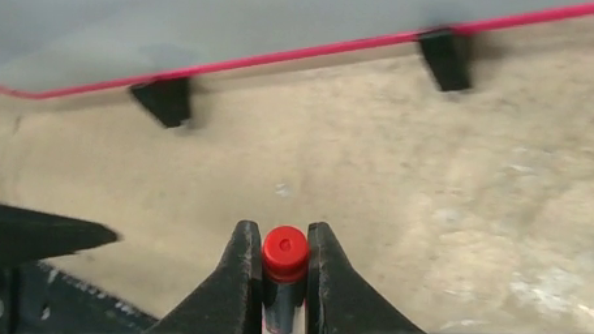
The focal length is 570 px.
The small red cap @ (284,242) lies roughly 3.2 cm from the fingertips.
